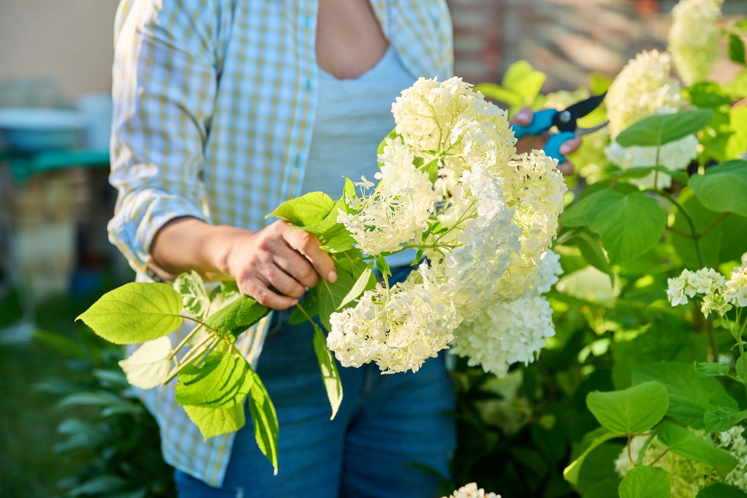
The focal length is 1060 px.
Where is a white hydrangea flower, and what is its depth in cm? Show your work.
Pixel: (396, 325)
Endpoints: (330, 349), (453, 303)
Apparent size = sqrt((453 - 330)^2 + (349 - 303)^2) = 131 px
True size: about 11.2 cm
Depth = focal length * true size / apparent size = 1060 * 11.2 / 131 = 90.6 cm
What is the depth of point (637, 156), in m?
1.403
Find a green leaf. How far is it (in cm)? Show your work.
Pixel: (134, 313)
Endpoints: (76, 320), (181, 305)
Apparent size = sqrt((181 - 76)^2 + (320 - 305)^2) = 106 px
True size: about 10.4 cm
Depth = focal length * true size / apparent size = 1060 * 10.4 / 106 = 104.0 cm
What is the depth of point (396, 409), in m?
1.465
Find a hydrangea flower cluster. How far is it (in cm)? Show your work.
Pixel: (455, 237)
Endpoints: (417, 369), (470, 86)
Apparent size = sqrt((470 - 417)^2 + (369 - 86)^2) = 288 px
True size: about 25.3 cm
Depth = focal length * true size / apparent size = 1060 * 25.3 / 288 = 93.1 cm
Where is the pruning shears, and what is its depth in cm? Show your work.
Pixel: (561, 125)
Endpoints: (516, 137), (606, 94)
Apparent size = sqrt((606 - 516)^2 + (137 - 94)^2) = 100 px
True size: about 12.6 cm
Depth = focal length * true size / apparent size = 1060 * 12.6 / 100 = 133.6 cm
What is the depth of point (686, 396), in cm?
105.9
